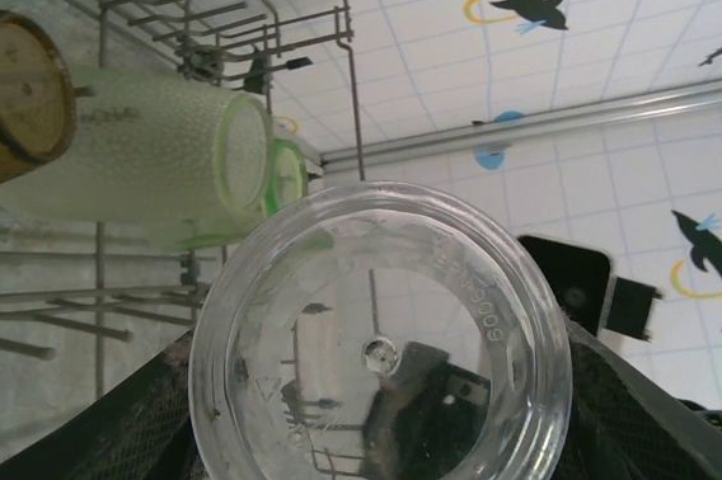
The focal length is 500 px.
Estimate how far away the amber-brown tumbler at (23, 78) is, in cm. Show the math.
True size ≈ 5.1 cm
Edges: (23, 17), (23, 173)
Size in the image = 173 - 17 = 156 px
Depth = focal length * true size / size in the image = 500 * 5.1 / 156 = 16.3 cm
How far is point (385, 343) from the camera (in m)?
0.098
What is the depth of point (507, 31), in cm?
54.3
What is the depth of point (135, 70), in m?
0.401
